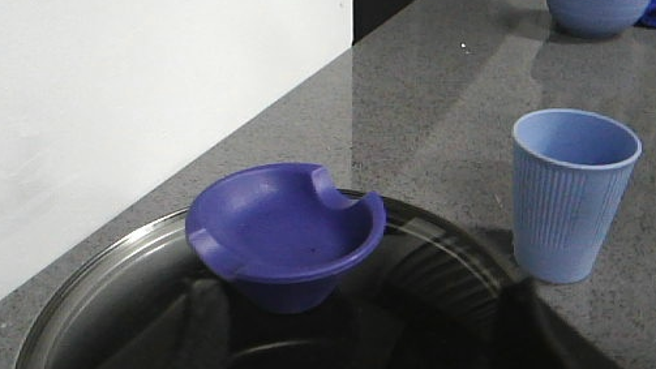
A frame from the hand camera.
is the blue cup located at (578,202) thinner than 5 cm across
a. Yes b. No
b.
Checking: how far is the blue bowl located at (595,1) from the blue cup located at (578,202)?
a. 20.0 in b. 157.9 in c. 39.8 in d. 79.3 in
a.
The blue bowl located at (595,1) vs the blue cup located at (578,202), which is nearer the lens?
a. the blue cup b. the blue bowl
a.
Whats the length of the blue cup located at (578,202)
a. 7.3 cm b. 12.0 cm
b.
